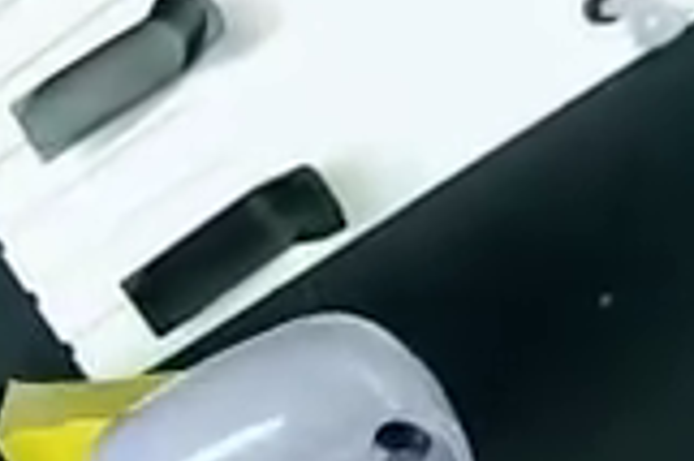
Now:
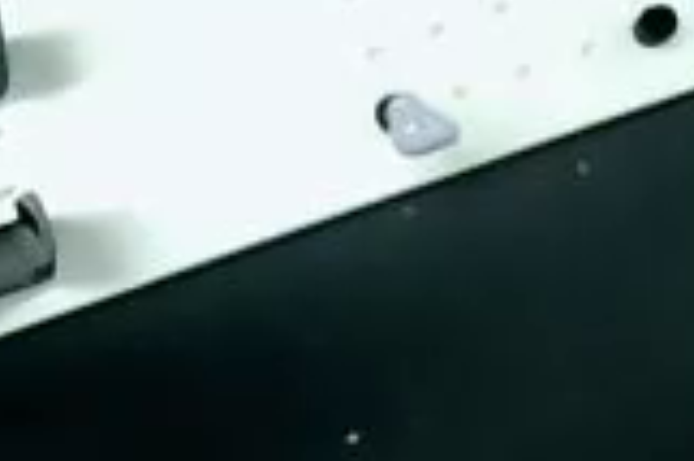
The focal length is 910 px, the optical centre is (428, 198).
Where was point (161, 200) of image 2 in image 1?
[387, 131]
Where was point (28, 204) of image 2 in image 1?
[295, 179]
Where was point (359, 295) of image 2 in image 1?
[590, 175]
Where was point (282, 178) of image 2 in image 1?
[506, 86]
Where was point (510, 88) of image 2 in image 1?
out of view
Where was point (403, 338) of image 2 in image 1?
[634, 204]
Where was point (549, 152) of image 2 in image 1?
out of view
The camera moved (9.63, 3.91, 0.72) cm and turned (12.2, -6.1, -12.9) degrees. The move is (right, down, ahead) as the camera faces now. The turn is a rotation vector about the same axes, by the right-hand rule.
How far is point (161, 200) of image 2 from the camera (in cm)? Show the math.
Match in image 1: (387, 131)
Lens distortion: too large to triangulate
Depth by eye ≈ 26.5 cm
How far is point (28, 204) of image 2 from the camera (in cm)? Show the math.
Match in image 1: (295, 179)
Lens distortion: too large to triangulate
Depth by eye ≈ 22.8 cm
